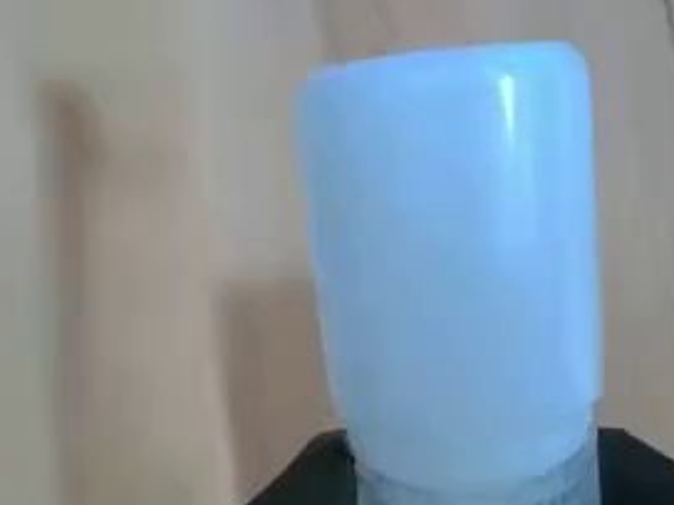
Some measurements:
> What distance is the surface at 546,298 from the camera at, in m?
~0.085 meters
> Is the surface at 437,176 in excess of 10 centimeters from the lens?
no
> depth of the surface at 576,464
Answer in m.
~0.089 meters
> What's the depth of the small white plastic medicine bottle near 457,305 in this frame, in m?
~0.085 meters
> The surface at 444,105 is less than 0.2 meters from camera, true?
yes
